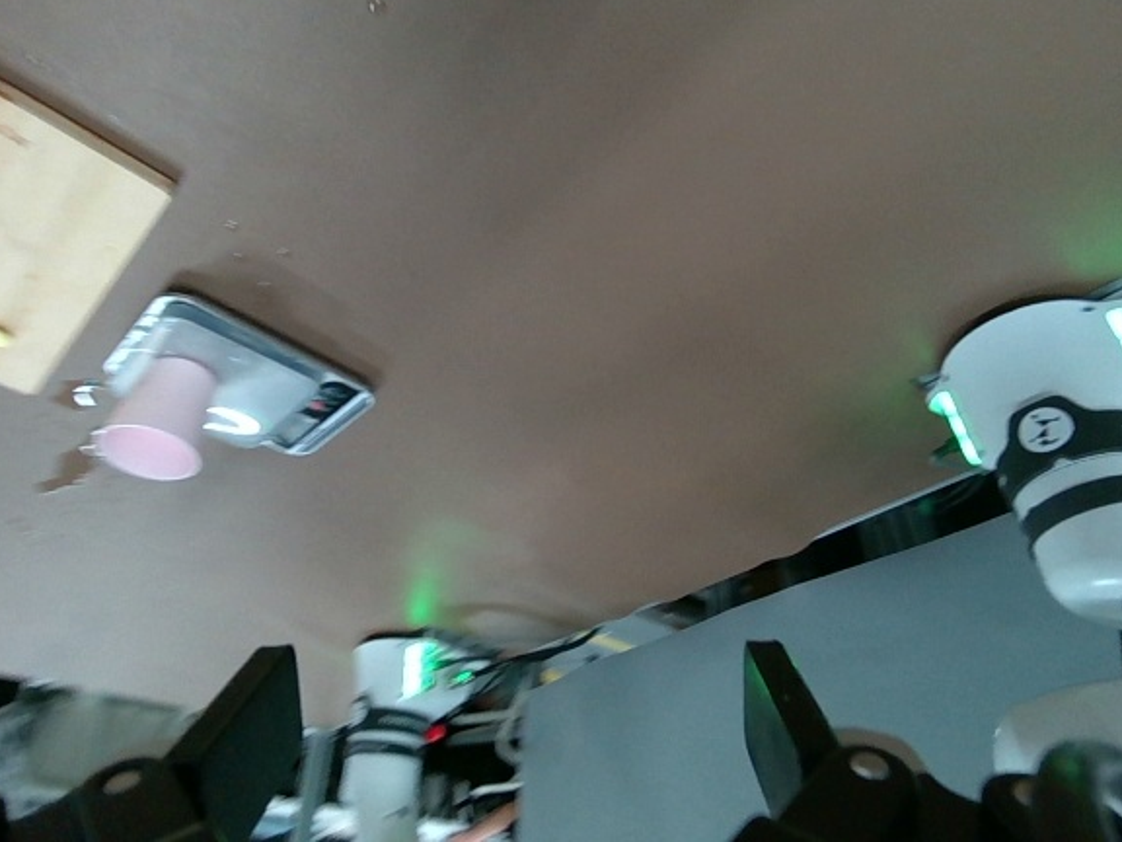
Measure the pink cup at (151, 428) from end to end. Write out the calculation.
Actual size ~ 9.9 cm
Edge pixels: (143, 476), (164, 357)
Apparent size = sqrt((164 - 143)**2 + (476 - 357)**2) = 121 px
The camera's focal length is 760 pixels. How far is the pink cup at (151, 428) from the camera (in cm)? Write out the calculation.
Distance = focal length * actual size / apparent size = 760 * 9.9 / 121 = 62.2 cm
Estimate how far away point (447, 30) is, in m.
0.458
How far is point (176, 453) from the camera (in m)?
0.598
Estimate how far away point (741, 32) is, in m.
0.458
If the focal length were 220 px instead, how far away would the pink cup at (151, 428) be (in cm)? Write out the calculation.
Distance = focal length * actual size / apparent size = 220 * 9.9 / 121 = 18.0 cm
